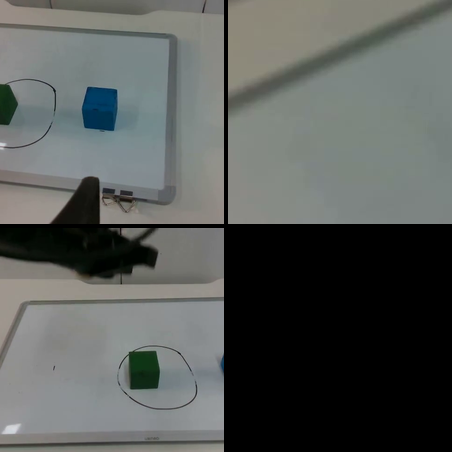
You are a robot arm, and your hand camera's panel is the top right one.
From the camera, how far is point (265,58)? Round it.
Around 44 centimetres.
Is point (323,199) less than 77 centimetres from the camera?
yes
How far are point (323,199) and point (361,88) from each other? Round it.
10 centimetres or so.
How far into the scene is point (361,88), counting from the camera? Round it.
About 43 centimetres from the camera.
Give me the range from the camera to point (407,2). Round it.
Its depth is about 50 centimetres.
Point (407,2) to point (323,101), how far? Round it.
Estimated: 14 centimetres.
